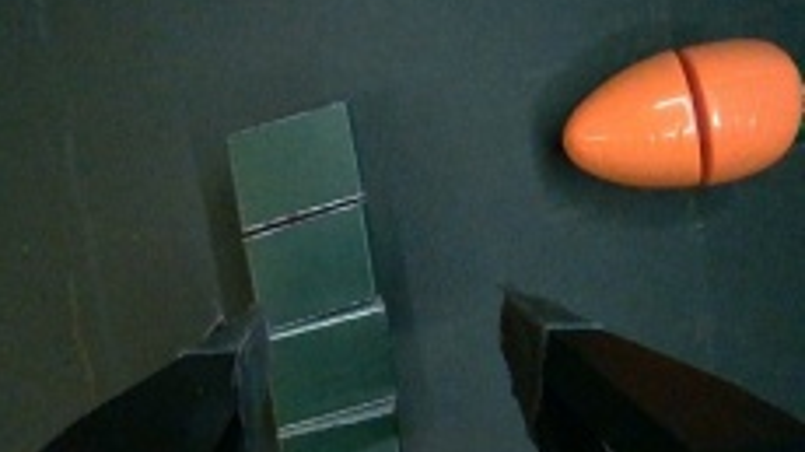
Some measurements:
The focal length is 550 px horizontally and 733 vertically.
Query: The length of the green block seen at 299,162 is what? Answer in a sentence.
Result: I'd put the green block seen at 299,162 at 3.3 centimeters.
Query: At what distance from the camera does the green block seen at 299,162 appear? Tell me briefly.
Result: Close to 15.6 centimeters.
